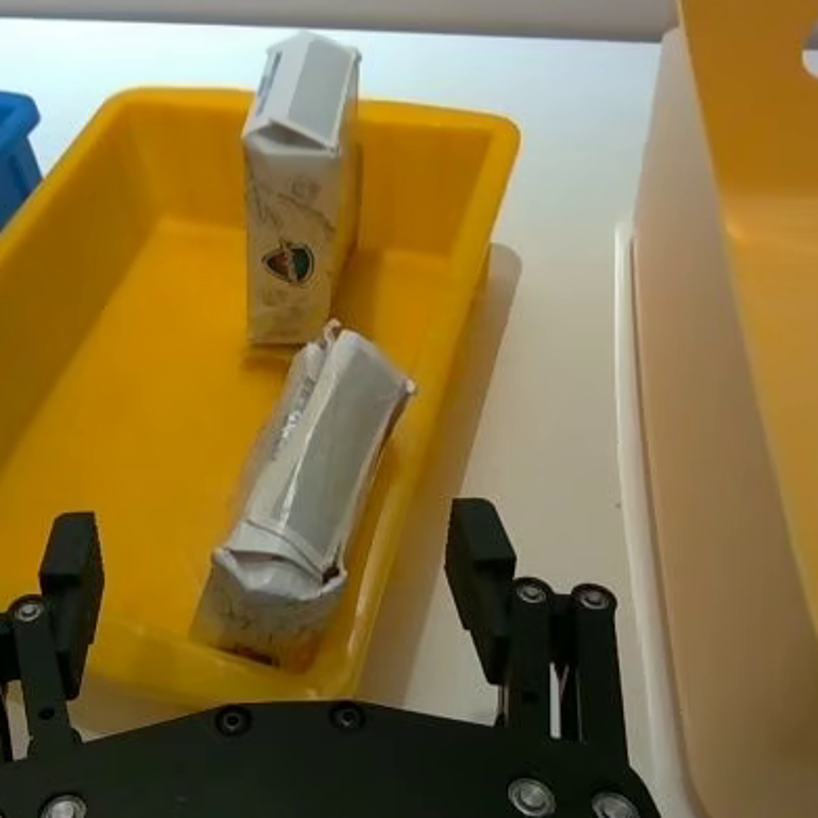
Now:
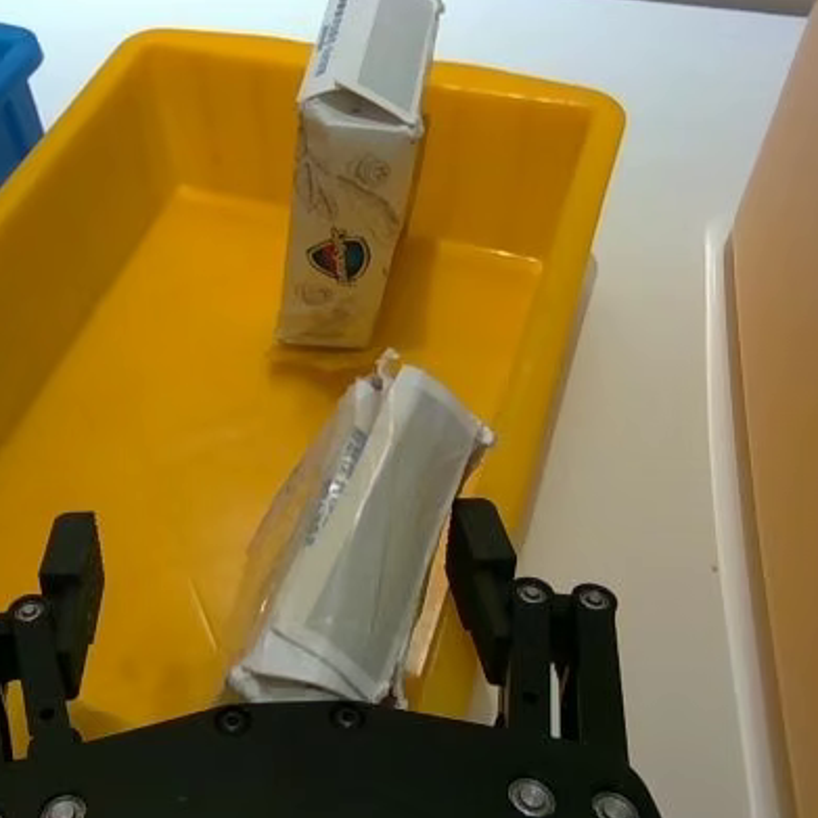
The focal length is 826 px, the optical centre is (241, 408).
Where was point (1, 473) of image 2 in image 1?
[17, 464]
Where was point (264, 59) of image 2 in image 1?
[224, 107]
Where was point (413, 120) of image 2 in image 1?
[333, 145]
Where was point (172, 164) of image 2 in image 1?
[154, 201]
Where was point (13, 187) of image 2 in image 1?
[18, 222]
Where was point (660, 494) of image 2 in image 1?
[574, 448]
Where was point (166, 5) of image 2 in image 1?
[147, 67]
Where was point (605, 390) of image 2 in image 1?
[528, 366]
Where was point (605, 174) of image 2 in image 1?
[502, 182]
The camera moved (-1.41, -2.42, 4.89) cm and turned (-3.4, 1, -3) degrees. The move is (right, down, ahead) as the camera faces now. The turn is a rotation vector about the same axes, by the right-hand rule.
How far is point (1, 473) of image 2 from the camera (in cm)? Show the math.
Same point in image 1: (17, 464)
Lens distortion: small
Without the rotation = (17, 464) rotated by (3.4, -1, 3) degrees = (1, 403)
Disparity in y = 403 - 473 = -70 px
Pixels from centre = 403 - 408 = -5 px
Depth = (focal length × move down - pixels from centre × move ahead) / disparity = (826 × (-2.42) - (-5) × 4.89) / (-70) = (-1998.92 - (-24.45)) / (-70) = -1974.47 / (-70) = 28.2 cm
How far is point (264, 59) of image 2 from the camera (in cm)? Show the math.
Same point in image 1: (224, 107)
Lens distortion: small
Without the rotation = (224, 107) rotated by (3.4, -1, 3) degrees = (226, 49)
Disparity in x = 226 - 264 = -38 px
Pixels from centre = 226 - 241 = -15 px
Depth = (focal length × move right - pixels from centre × move ahead) / disparity = (826 × (-1.41) - (-15) × 4.89) / (-38) = (-1164.66 - (-73.35)) / (-38) = -1091.31 / (-38) = 28.7 cm
